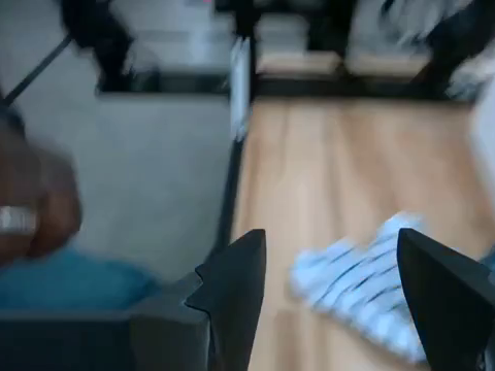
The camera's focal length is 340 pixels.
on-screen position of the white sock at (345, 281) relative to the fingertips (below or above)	Below
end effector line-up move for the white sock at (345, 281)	Right: 42 millimeters; down: 172 millimeters
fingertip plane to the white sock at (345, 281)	214 millimeters
